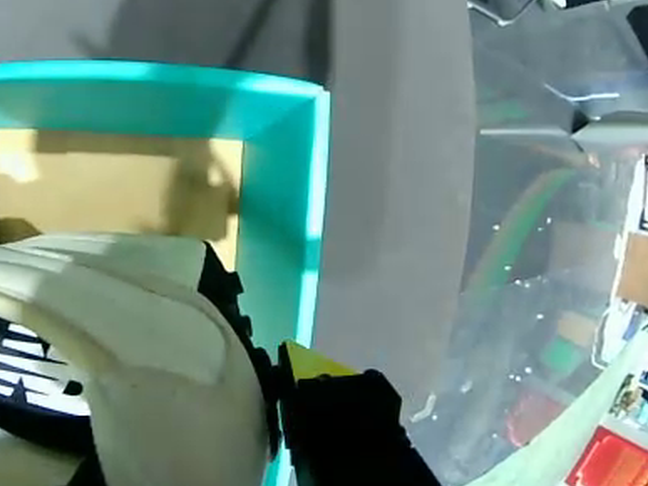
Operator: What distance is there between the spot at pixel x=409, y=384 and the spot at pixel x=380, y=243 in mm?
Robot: 206 millimetres
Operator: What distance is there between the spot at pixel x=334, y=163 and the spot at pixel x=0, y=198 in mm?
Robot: 295 millimetres
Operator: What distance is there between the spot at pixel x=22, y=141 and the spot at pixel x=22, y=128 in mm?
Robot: 11 millimetres
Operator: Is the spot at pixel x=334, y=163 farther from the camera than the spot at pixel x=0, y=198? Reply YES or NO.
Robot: YES
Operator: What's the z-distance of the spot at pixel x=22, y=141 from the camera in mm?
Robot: The depth is 192 millimetres.
